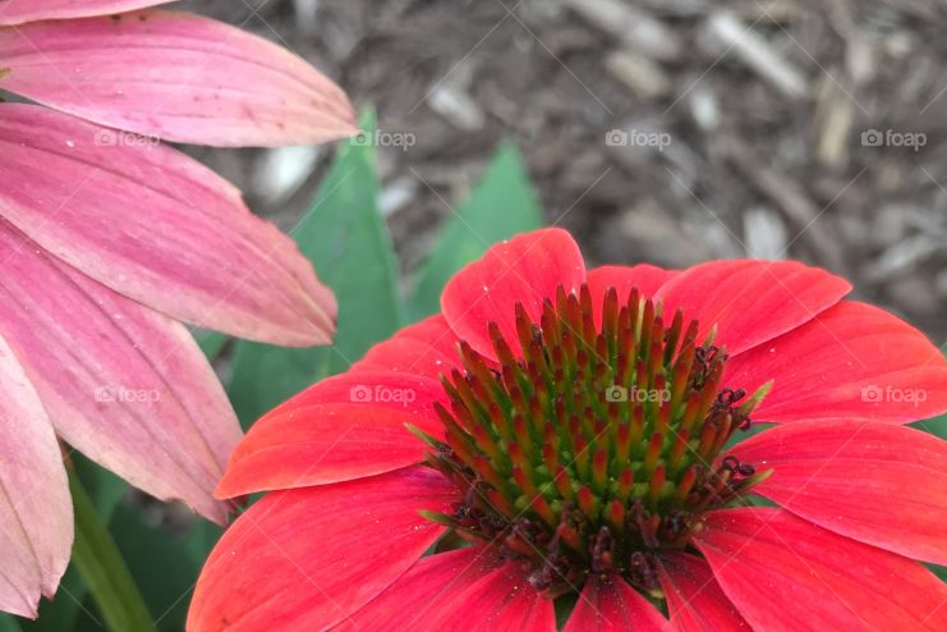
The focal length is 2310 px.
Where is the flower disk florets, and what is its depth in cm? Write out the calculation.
Pixel: (593, 440)
Endpoints: (459, 489), (743, 392)
Size in the image = √((743 - 459)² + (489 - 392)²) = 300 px
Real size ≈ 2.7 cm
Depth = focal length × real size / size in the image = 2310 × 2.7 / 300 = 20.8 cm
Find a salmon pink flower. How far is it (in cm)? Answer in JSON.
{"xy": [634, 582], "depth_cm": 20.6}
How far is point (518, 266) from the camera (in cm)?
23.0
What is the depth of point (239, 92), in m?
0.220
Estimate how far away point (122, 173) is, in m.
0.217
